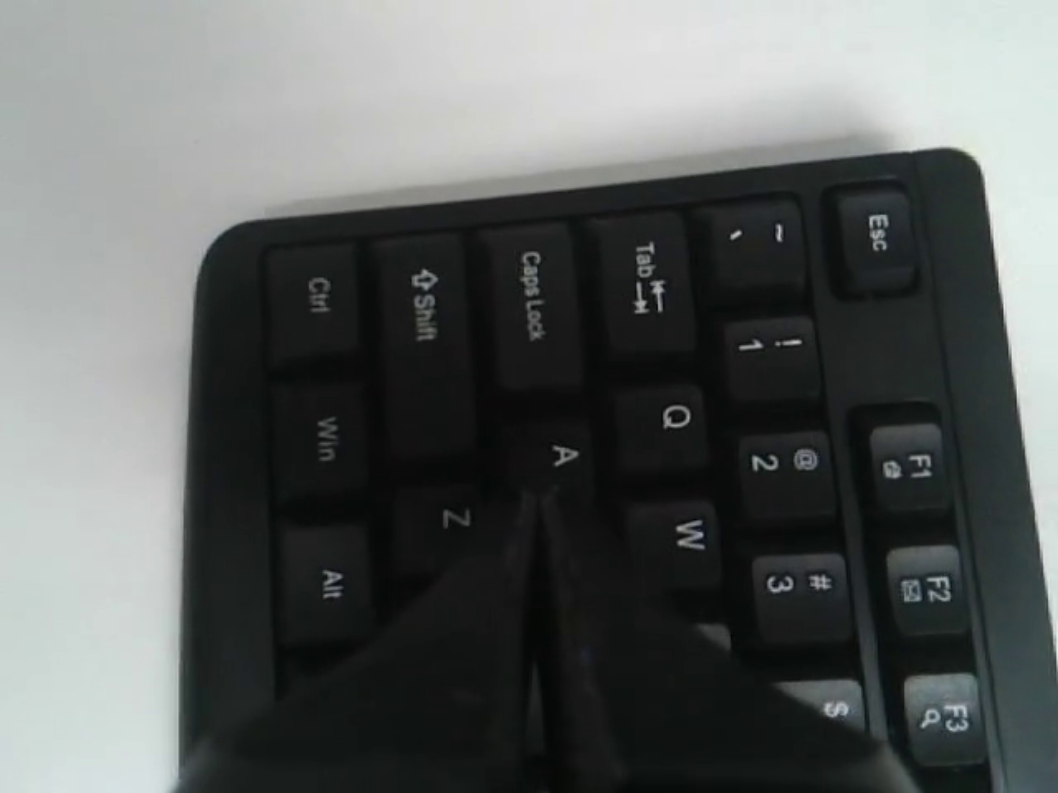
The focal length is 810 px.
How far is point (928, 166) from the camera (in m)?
0.14
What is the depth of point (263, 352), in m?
0.14
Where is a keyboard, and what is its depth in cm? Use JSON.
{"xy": [754, 362], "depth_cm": 13.4}
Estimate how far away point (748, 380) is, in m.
0.13
